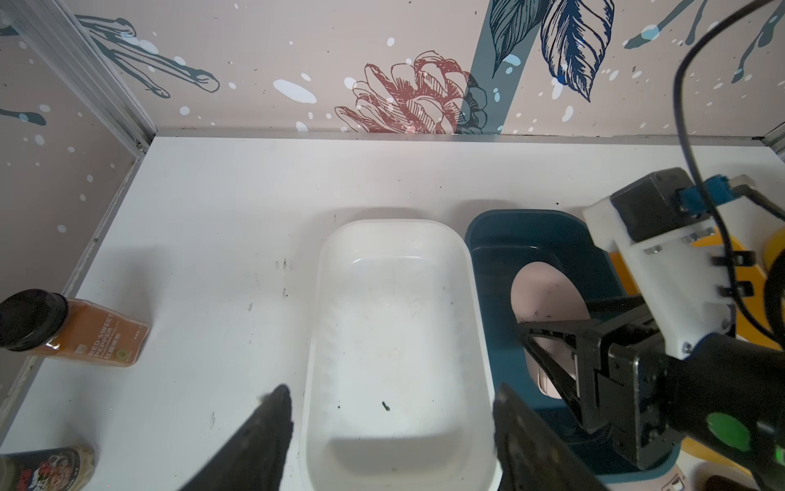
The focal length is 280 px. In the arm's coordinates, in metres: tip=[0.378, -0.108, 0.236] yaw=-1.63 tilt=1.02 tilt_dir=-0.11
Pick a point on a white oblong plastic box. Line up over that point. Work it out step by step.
White oblong plastic box: at (399, 416)
Spot straight below the gripper: (373, 413)
Error right in the picture ≈ 0.027 m
Error up in the picture ≈ -0.003 m
Picture right, in the arm's axes = (cos(yaw), sin(yaw)) = (cos(-1.63), sin(-1.63)) = (-0.059, -0.998)
Picture up, in the arm's axes = (-sin(yaw), cos(yaw)) = (0.998, -0.059)
Move = error right × picture right + error up × picture up = 0.027 × (-0.059, -0.998) + (-0.003) × (0.998, -0.059) = (-0.005, -0.027) m
New position = tip + move = (0.378, -0.108) + (-0.005, -0.027) = (0.373, -0.135) m
Length of the move = √((-0.005)² + (-0.027)²) = 0.027 m
Lined up already (within 0.02 m)? 0.027 ≥ 0.02, so no
